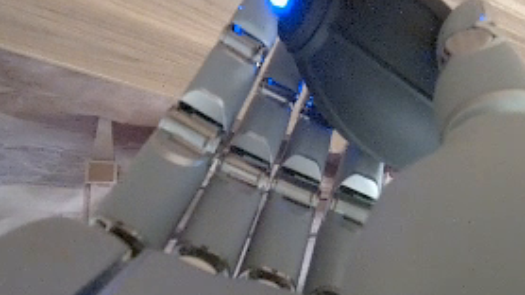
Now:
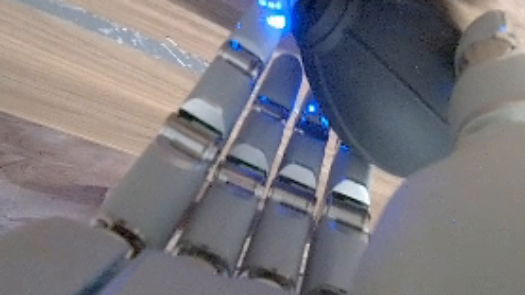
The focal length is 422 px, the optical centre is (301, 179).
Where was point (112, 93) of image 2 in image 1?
[96, 8]
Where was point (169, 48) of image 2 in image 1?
out of view
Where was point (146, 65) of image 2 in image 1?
out of view
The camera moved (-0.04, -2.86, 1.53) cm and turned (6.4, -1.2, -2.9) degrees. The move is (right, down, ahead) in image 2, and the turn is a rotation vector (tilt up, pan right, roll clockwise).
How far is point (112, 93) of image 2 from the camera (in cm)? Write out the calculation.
Match in image 1: (96, 8)
Lens distortion: small, but non-square pixels can throw off triangulation
Estimated depth ≈ 29.6 cm
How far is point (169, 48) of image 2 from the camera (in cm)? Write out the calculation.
Match in image 1: out of view, so can't triangulate
Estimated depth ≈ 21.9 cm
